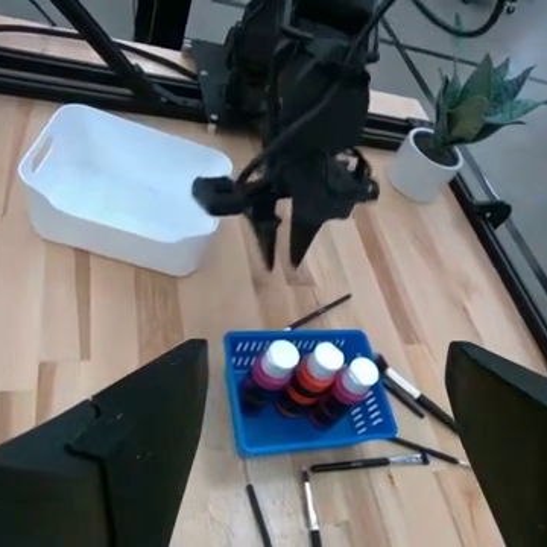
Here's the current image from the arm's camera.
Looking at this photo, what's the depth of the bottle located at x=321, y=363 (cm)? Return JSON.
Answer:
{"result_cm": 42.3}
Which direction, up or down in its own view, must the hand go to point right at the bottle located at x=321, y=363? Return JSON.
Answer:
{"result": "down"}
